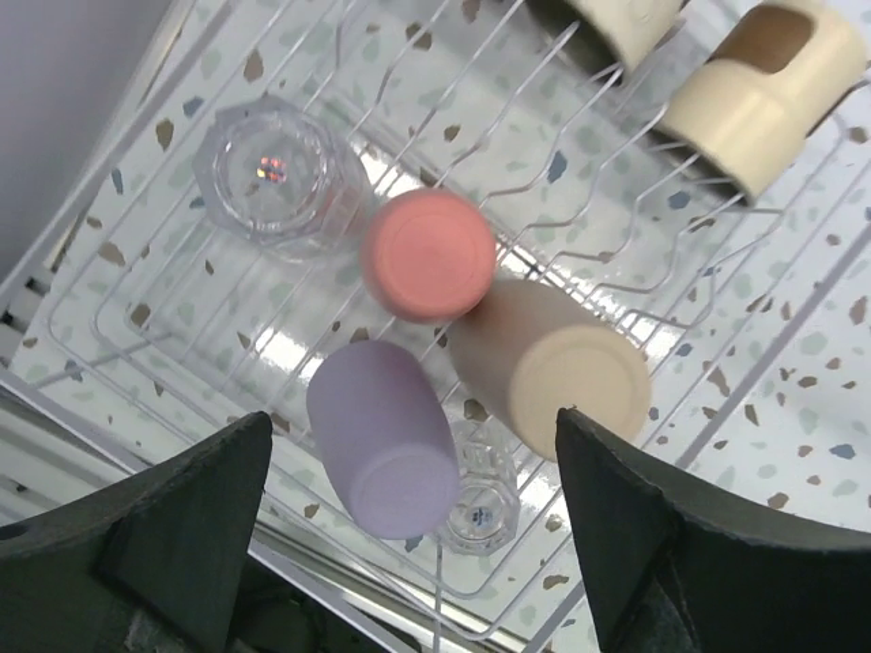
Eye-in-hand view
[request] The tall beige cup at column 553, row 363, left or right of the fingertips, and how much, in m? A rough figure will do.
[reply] Right: 0.05 meters
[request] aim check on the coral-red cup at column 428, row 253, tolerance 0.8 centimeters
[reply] Nope
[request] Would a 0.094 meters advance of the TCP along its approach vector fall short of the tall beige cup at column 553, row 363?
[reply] Nope
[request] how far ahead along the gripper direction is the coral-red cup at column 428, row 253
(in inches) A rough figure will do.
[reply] 4 inches
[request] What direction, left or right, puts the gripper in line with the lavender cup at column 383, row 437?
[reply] Left
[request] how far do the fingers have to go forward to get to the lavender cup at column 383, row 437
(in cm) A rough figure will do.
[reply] 4 centimeters
